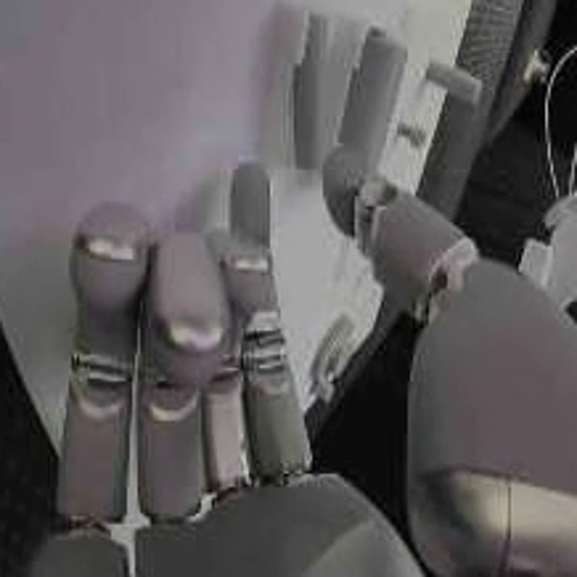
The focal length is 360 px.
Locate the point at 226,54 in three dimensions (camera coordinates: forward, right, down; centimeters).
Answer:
(11.0, -2.2, -6.3)

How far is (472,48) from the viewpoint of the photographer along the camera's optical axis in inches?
13.27

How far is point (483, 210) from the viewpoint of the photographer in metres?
1.35

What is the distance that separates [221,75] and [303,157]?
50mm

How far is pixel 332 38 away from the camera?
0.13m

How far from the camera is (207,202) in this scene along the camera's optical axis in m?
0.14

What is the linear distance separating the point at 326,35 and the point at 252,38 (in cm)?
2.9

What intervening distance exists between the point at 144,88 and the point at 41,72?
0.03 metres

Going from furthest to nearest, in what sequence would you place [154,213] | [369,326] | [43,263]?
[369,326]
[154,213]
[43,263]

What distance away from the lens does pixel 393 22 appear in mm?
178

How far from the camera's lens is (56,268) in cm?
9.5

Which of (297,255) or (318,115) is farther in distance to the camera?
(297,255)

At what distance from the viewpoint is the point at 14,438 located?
0.11 metres

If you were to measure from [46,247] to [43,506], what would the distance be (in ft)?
0.34

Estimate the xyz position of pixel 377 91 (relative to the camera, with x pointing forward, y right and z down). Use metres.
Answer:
(0.145, 0.039, -0.070)

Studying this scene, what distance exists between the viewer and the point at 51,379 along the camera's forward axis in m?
0.11

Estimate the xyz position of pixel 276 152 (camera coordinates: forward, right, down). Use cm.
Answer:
(15.3, -0.5, -4.8)

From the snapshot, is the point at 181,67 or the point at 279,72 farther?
the point at 279,72

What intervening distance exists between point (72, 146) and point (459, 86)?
0.24m

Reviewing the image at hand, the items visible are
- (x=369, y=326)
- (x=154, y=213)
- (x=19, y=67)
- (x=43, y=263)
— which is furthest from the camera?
(x=369, y=326)

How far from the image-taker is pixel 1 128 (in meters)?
0.07

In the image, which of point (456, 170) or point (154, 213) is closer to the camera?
point (154, 213)
